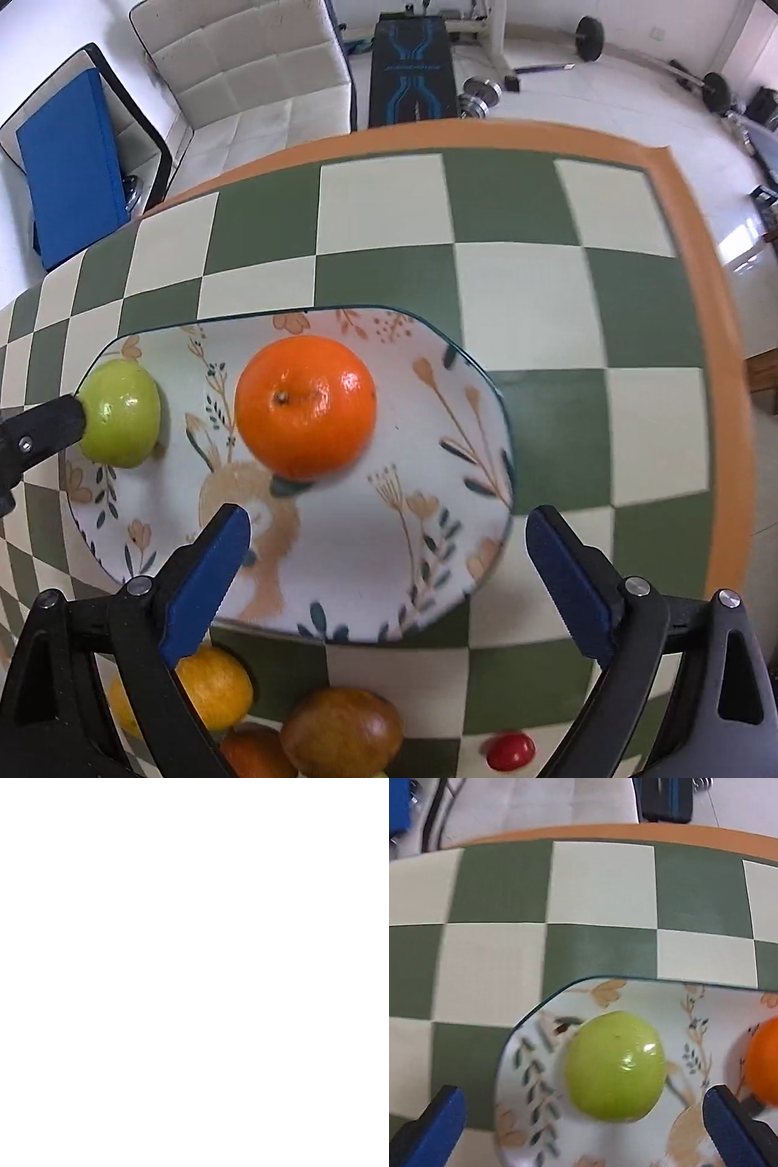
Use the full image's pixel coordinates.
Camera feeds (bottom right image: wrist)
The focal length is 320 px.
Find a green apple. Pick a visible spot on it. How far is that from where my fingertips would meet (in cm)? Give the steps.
Where the fingertips would meet: pixel (582, 1081), depth ≈ 13.1 cm
Green apple: pixel (614, 1066), depth ≈ 15.5 cm
Forward = object depth - fingertip depth = 15.5 - 13.1 = 2.4 cm
Right of the fingertips ≈ 1.6 cm
Down from the fingertips ≈ -0.1 cm
Total distance = √(forward² + right² + down²) = √(2.4² + 1.6² + (-0.1)²) = 2.9 cm
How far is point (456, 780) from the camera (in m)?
0.668
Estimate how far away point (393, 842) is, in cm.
58.1
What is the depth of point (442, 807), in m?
0.634
